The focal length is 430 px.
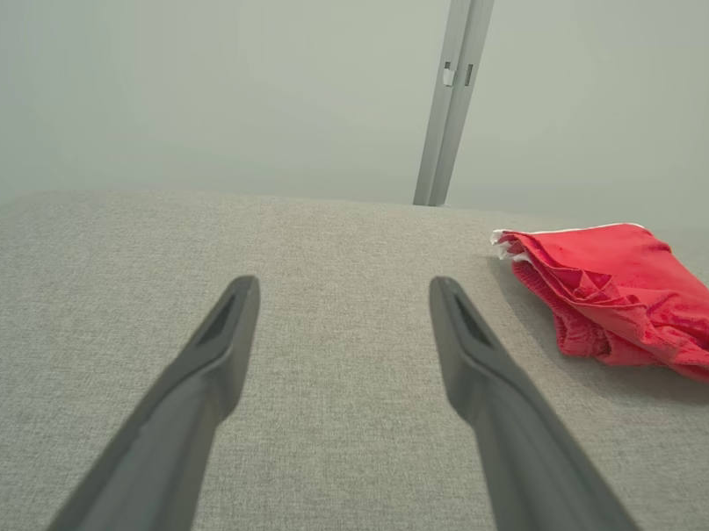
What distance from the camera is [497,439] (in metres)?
0.073

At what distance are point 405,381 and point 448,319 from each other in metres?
0.180

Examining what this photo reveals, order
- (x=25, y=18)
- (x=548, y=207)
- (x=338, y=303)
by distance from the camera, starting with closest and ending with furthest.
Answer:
(x=338, y=303) → (x=25, y=18) → (x=548, y=207)

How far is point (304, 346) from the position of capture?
0.915ft

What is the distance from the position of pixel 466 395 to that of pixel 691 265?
0.493m

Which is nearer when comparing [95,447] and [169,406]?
[169,406]

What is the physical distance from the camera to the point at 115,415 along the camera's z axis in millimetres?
222

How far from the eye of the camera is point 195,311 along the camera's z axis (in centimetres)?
29.5

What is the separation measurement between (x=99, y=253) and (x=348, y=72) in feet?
1.729

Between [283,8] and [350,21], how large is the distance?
0.355 ft

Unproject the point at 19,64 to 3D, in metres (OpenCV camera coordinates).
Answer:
(-0.555, -0.335, 0.665)

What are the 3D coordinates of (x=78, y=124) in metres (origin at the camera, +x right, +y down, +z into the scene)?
(-0.487, -0.251, 0.723)

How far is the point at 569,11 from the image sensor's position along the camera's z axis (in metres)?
0.707

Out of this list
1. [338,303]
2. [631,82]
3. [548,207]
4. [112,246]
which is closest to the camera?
[338,303]

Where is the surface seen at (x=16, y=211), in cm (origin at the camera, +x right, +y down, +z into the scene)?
(-34.9, -5.6, 41.7)

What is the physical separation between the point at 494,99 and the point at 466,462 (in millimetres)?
702

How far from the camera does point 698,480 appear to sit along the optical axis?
236mm

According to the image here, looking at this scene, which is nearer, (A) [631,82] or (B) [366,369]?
(B) [366,369]

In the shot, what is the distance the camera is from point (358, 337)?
0.290 m

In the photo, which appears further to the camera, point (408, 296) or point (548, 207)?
point (548, 207)

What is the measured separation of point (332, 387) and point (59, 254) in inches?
10.34

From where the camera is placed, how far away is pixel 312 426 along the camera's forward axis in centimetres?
23.2

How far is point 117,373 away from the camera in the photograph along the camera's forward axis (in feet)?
0.799
